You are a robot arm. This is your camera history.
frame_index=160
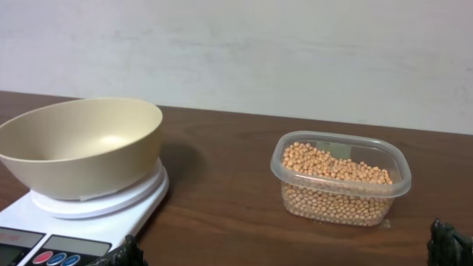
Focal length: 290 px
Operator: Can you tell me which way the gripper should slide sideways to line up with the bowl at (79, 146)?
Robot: left
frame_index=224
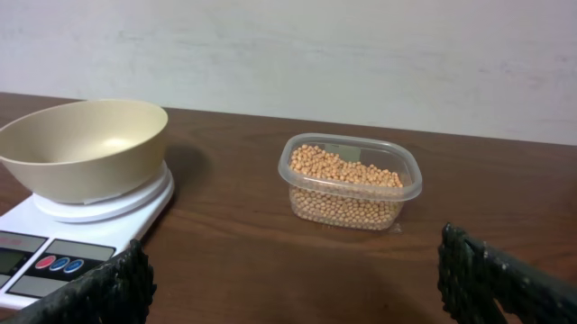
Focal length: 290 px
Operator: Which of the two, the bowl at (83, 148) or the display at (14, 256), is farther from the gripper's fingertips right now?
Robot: bowl
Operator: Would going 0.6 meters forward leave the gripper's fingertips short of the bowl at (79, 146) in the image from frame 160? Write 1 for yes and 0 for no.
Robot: 0
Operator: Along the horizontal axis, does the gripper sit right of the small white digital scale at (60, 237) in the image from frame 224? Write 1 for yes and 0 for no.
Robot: 1
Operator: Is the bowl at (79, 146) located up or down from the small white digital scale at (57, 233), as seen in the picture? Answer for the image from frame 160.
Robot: up
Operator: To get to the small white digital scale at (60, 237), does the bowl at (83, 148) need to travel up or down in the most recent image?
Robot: down
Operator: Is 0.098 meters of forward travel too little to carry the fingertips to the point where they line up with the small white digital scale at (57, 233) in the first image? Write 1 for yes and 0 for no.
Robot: 1
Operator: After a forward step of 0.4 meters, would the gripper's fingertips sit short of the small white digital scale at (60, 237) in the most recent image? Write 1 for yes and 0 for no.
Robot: 0
